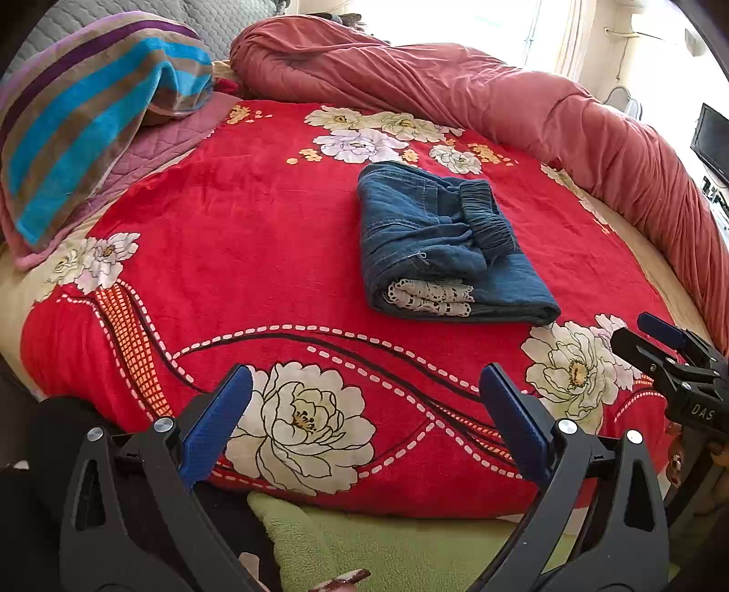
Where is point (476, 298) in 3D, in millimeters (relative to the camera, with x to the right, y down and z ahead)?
(86, 6, 203)

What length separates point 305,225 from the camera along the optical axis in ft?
0.887

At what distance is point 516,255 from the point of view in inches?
10.63

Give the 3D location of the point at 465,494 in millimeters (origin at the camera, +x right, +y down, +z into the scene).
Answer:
(65, 131, 138)

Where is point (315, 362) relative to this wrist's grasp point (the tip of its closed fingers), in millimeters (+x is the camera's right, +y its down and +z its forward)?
(-31, 11, 45)

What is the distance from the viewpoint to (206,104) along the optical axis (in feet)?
1.514

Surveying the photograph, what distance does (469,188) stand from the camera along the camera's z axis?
0.855 ft

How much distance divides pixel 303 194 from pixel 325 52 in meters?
0.597

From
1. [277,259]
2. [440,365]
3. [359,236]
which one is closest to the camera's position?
[440,365]

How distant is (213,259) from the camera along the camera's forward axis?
0.737 ft

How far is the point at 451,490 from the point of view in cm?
13.8

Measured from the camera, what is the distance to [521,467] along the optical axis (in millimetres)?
66

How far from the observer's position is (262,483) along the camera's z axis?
0.440 feet

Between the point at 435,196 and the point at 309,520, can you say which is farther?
the point at 435,196

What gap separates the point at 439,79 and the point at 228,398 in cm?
75.8

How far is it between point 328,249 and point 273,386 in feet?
0.439

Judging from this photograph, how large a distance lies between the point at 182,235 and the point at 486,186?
1.031 ft

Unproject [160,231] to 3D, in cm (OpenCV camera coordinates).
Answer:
(-21.8, -6.4, 23.8)

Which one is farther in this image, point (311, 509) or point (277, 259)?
point (277, 259)

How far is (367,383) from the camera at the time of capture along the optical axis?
171 mm

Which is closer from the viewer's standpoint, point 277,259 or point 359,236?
point 277,259

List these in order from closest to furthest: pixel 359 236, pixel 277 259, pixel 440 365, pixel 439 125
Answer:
1. pixel 440 365
2. pixel 277 259
3. pixel 359 236
4. pixel 439 125

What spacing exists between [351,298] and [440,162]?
1.142ft

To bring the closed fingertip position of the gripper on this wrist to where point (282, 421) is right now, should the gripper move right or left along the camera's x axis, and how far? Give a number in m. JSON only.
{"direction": "left", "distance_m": 0.048}

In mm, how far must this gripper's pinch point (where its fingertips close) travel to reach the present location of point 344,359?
52

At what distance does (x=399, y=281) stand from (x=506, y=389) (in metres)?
0.114

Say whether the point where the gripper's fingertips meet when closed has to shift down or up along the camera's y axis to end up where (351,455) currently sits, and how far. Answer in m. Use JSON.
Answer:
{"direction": "down", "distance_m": 0.062}
